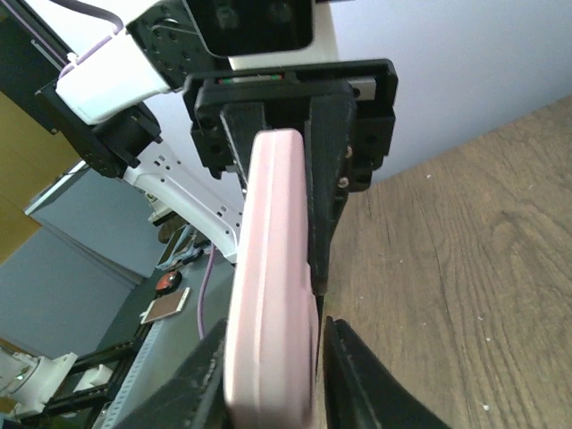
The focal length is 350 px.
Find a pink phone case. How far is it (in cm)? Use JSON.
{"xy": [271, 349], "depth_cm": 6.4}
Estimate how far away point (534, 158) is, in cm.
50.0
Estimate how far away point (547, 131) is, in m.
0.52
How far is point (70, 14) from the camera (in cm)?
66.4
